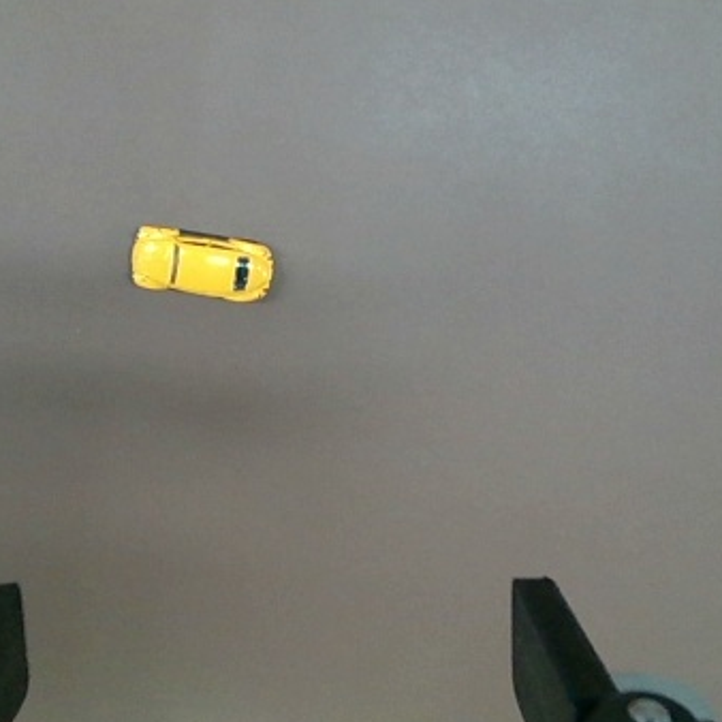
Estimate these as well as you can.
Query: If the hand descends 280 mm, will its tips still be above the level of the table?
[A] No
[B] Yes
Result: [B]
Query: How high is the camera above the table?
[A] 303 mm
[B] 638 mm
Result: [B]
